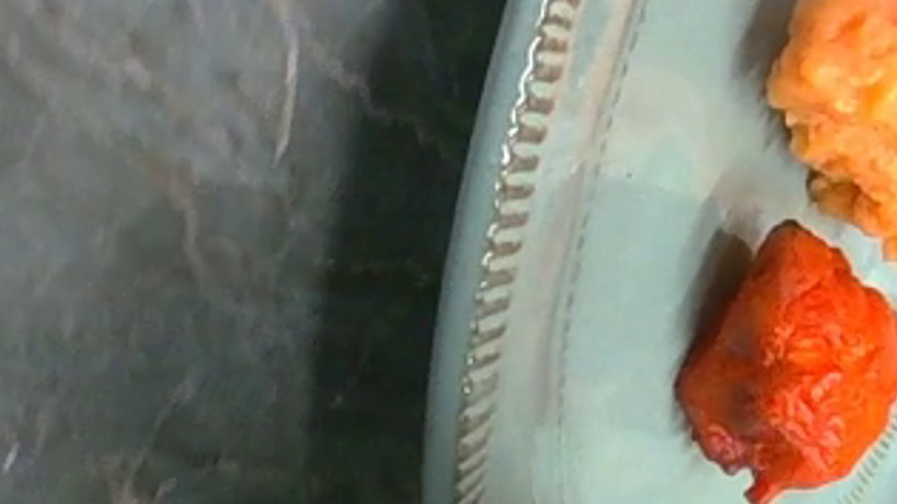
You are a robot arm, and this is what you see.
Query: Suppose a sheet of paper hides the photo's right half. Would most of the food at (x=790, y=377) be hidden?
Result: yes
Query: Is the food at (x=790, y=377) closer to the image's left edge than to its right edge?
Result: no
